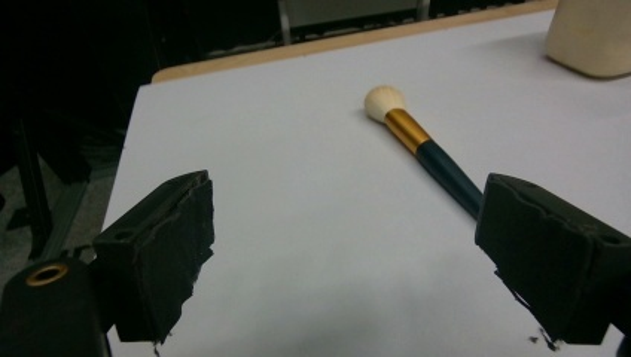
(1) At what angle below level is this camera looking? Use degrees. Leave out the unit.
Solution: 43
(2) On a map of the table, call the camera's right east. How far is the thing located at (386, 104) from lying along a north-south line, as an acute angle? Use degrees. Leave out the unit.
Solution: 21
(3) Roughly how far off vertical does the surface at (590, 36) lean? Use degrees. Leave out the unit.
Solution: 3
